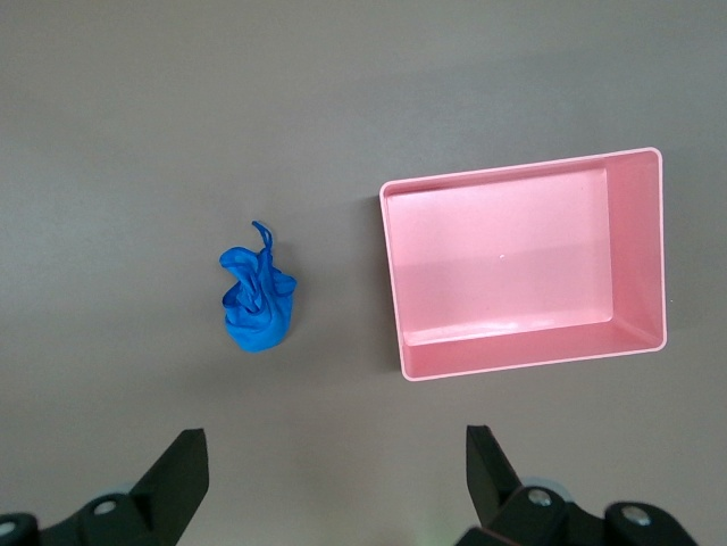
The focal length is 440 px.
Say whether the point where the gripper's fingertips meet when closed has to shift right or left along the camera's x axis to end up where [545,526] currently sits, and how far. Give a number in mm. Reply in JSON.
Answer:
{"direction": "right", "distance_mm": 50}

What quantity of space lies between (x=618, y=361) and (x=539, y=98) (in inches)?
15.21

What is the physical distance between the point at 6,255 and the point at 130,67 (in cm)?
32.1

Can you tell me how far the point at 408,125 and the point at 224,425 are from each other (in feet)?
1.672

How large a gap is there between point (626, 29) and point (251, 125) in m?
0.499

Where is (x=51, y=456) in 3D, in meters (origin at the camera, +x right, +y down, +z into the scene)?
(-0.487, 0.281, 0.674)

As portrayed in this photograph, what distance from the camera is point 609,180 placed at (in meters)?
0.585

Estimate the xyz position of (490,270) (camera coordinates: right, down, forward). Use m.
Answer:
(0.172, -0.006, 0.611)

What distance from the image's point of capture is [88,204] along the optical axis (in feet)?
1.989

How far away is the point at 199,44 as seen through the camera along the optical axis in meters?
0.568

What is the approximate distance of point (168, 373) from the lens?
648 millimetres

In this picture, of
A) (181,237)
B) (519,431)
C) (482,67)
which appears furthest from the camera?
(519,431)

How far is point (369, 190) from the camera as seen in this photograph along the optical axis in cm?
59.7

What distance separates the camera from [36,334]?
64.0 centimetres

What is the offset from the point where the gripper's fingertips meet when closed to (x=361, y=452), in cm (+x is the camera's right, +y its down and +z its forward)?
(0.4, 20.8, 50.0)

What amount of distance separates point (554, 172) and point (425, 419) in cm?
39.4

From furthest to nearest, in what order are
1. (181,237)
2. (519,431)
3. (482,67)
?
1. (519,431)
2. (181,237)
3. (482,67)

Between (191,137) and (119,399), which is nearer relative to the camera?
(191,137)

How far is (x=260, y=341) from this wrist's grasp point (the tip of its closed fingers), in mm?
470

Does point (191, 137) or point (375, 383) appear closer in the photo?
point (191, 137)

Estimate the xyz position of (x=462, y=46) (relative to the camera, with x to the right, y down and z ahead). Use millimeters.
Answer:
(124, -294, 563)

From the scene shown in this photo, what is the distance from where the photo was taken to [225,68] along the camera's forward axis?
0.572m

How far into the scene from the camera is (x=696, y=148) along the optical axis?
579 millimetres

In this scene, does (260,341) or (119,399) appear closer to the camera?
(260,341)

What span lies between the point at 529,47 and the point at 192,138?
45.9 cm

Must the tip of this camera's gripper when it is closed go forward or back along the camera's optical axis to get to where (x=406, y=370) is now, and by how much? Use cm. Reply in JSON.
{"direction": "forward", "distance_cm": 38.6}

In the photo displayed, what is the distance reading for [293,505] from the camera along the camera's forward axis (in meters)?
0.681
